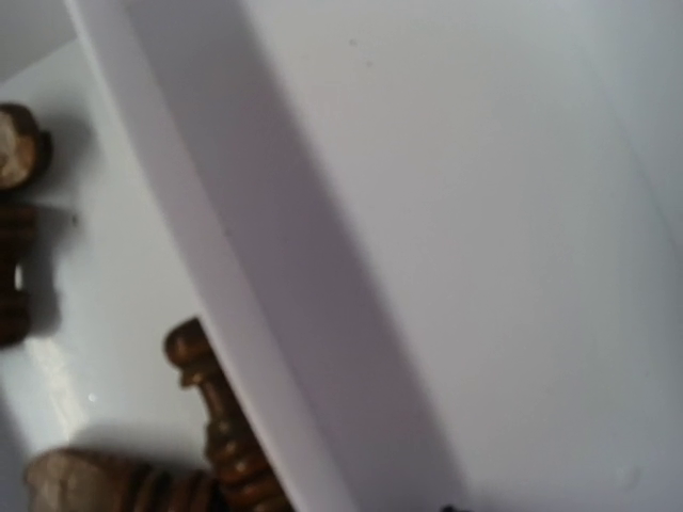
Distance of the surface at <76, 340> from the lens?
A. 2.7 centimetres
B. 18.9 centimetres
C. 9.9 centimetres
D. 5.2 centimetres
C

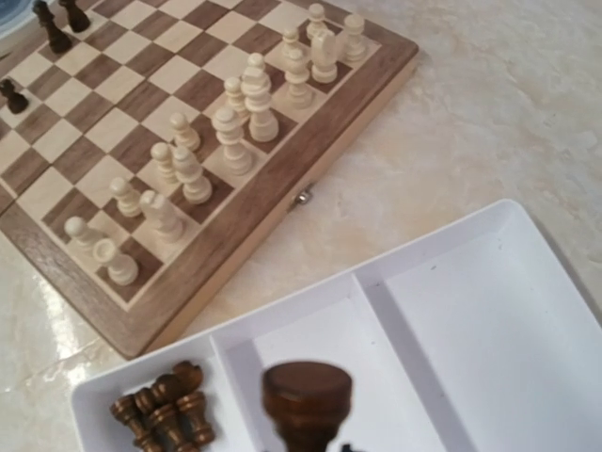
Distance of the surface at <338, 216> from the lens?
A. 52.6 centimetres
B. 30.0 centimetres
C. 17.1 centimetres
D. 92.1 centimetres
B

